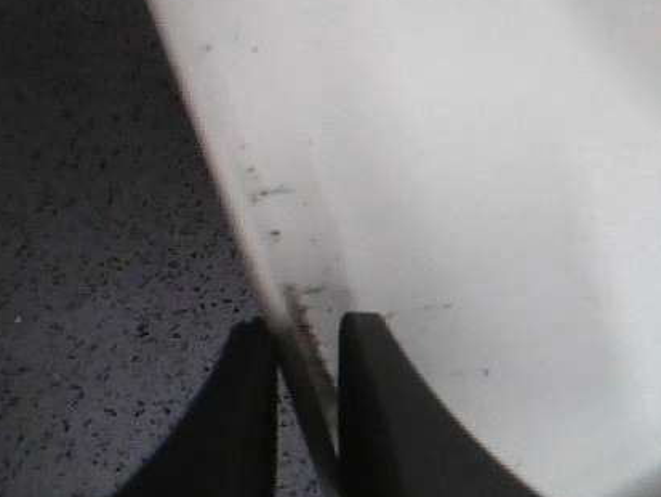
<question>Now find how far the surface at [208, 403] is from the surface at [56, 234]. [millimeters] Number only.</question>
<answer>178</answer>
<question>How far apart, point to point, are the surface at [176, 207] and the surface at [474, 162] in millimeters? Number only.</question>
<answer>144</answer>
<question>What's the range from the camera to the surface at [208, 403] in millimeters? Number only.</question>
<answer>90</answer>
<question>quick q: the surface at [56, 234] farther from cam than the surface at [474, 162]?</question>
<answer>yes</answer>
